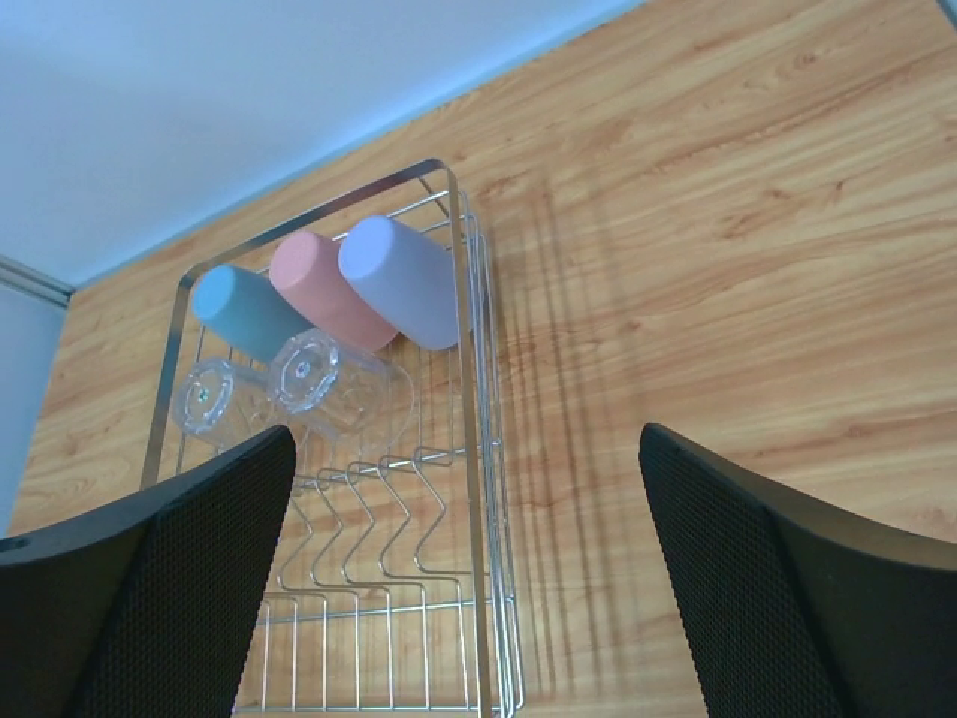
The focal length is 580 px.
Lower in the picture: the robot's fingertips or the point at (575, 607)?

the point at (575, 607)

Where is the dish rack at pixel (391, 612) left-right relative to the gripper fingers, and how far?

left by 2.4 in

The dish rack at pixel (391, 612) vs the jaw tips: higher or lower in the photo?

lower

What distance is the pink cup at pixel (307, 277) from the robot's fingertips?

about 12.7 in

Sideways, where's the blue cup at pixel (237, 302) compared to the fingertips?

left by 7.7 in

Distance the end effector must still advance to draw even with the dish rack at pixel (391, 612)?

about 2.3 in

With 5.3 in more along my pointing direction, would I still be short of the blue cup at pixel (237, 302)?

yes

